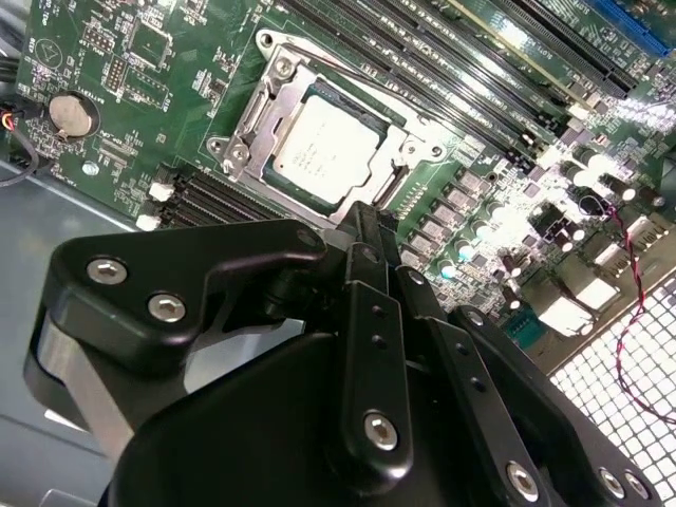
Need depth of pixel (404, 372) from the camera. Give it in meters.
0.078 meters
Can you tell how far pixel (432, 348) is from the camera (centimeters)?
9.5 centimeters
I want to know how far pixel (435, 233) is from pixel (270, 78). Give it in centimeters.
11.1 centimeters
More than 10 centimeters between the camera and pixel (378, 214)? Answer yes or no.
yes
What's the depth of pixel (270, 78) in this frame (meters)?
0.188 meters
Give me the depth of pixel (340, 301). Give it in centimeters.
9.9 centimeters
